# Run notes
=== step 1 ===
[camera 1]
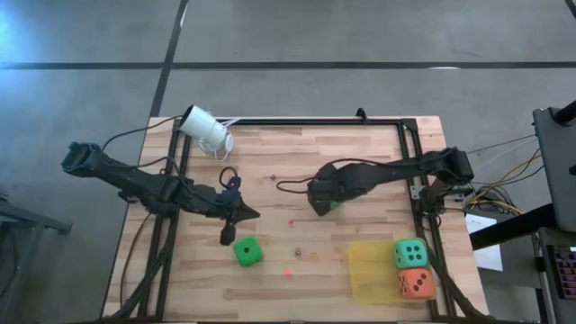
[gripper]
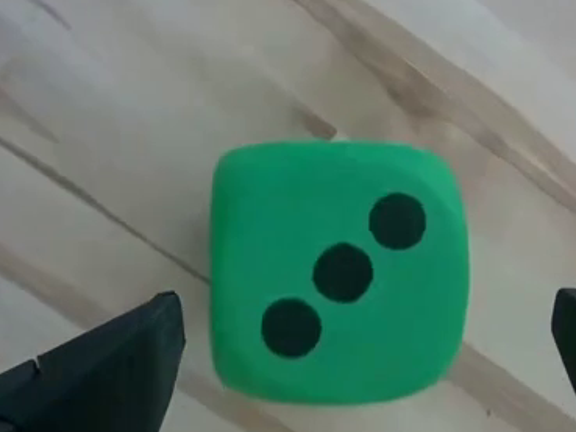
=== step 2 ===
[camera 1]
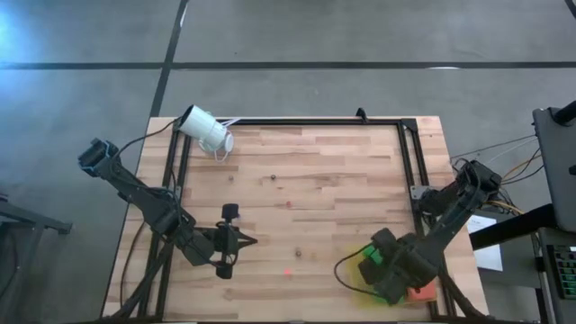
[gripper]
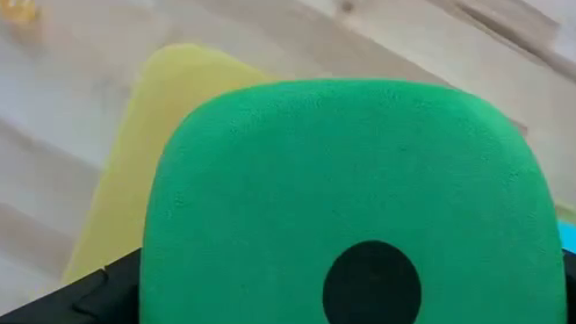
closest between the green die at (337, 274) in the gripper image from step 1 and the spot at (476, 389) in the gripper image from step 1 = The green die at (337, 274) in the gripper image from step 1.
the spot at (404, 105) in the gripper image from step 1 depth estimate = 0.229 m.
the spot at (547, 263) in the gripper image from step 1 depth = 0.232 m.
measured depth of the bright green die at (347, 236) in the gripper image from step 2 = 0.062 m.
